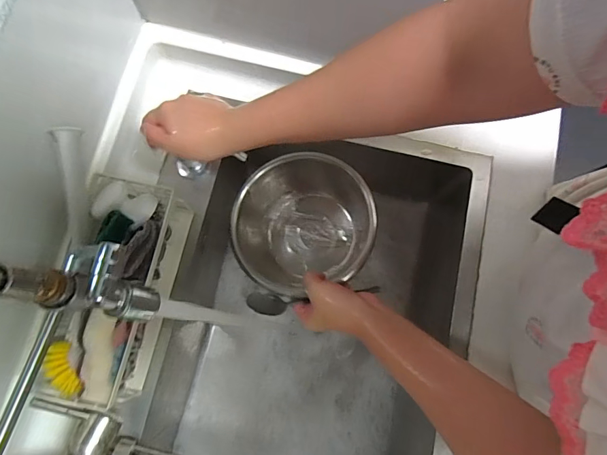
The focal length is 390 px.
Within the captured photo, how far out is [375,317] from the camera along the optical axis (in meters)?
0.43

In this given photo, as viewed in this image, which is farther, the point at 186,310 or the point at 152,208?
the point at 152,208

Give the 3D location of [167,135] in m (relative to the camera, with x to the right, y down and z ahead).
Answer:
(-0.148, -0.100, 0.424)

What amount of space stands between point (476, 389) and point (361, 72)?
30.2cm

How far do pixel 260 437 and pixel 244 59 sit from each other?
1.859 ft

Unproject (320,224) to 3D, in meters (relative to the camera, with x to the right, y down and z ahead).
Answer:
(0.025, -0.005, 0.592)

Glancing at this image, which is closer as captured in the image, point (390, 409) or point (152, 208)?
point (152, 208)

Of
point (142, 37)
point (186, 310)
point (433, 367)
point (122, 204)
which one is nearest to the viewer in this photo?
point (186, 310)

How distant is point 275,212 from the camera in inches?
23.63

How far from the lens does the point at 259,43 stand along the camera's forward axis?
0.51 meters

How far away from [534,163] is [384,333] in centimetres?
33.4

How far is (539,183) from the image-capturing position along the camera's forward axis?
0.53 meters

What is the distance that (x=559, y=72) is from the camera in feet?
0.74

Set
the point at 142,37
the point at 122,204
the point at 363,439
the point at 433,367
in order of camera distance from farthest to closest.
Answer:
the point at 363,439 → the point at 142,37 → the point at 122,204 → the point at 433,367

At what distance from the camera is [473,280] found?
1.733ft

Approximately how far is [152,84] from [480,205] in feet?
1.61

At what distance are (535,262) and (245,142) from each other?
0.33 m

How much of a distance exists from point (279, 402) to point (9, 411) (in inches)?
17.41

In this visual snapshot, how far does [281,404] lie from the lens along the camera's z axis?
0.63 m

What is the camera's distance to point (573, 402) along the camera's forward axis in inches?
9.22

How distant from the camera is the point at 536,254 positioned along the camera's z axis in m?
0.41

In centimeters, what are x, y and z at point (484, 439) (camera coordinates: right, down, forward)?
(15.5, 18.2, 33.4)

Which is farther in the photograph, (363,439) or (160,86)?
(363,439)
